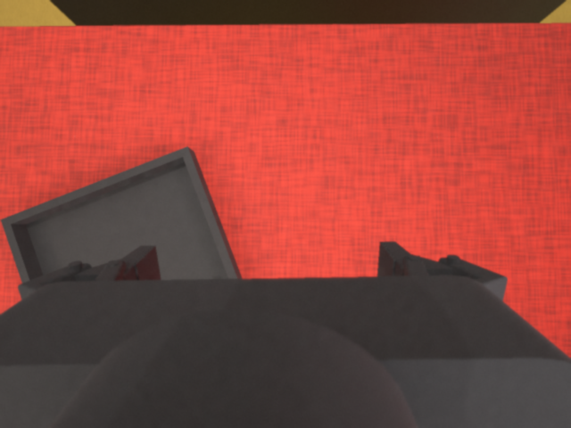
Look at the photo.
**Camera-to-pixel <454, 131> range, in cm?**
25.1

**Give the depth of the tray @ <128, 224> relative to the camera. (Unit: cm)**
25.0

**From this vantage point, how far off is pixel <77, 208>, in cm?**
25.2

